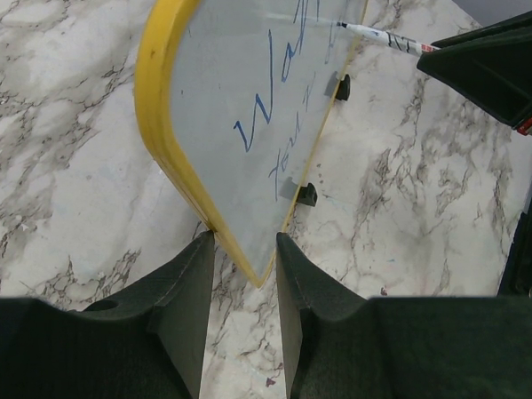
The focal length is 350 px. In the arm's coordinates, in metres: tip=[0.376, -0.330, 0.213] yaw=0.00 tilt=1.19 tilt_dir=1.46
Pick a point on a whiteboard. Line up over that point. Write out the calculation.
Whiteboard: pixel (252, 65)
Going straight down, the gripper lands at: (231, 250)
Gap right in the image: about -0.007 m, after correcting for the viewing angle (in raw pixels, the point is right of the landing spot)
Gap up in the image: about 0.060 m
Image right, in the arm's axes = (cos(yaw), sin(yaw)) = (cos(0.00), sin(0.00)) = (1.000, 0.000)
Image up, in the arm's axes = (-sin(yaw), cos(yaw)) = (0.000, 1.000)
Move = gap right * image right + gap up * image up = -0.007 * (1.000, 0.000) + 0.060 * (0.000, 1.000) = (-0.007, 0.060) m
Target = tip + move = (0.376, -0.330) + (-0.007, 0.060) = (0.369, -0.270) m
Distance to move = sqrt((-0.007)^2 + 0.060^2) = 0.060 m
Lined up already (within 0.02 m)? 0.060 >= 0.02, so no
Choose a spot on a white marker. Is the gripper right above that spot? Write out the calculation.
White marker: pixel (404, 44)
Going straight down, the gripper lands at: (231, 250)
Gap right in the image: about 0.134 m
Gap up in the image: about 0.166 m
Image right, in the arm's axes = (cos(yaw), sin(yaw)) = (cos(0.00), sin(0.00)) = (1.000, 0.000)
Image up, in the arm's axes = (-sin(yaw), cos(yaw)) = (0.000, 1.000)
Move = gap right * image right + gap up * image up = 0.134 * (1.000, 0.000) + 0.166 * (0.000, 1.000) = (0.134, 0.166) m
Target = tip + move = (0.376, -0.330) + (0.134, 0.166) = (0.510, -0.164) m
Distance to move = sqrt(0.134^2 + 0.166^2) = 0.213 m
Lined up (within 0.02 m)? 0.213 >= 0.02, so no
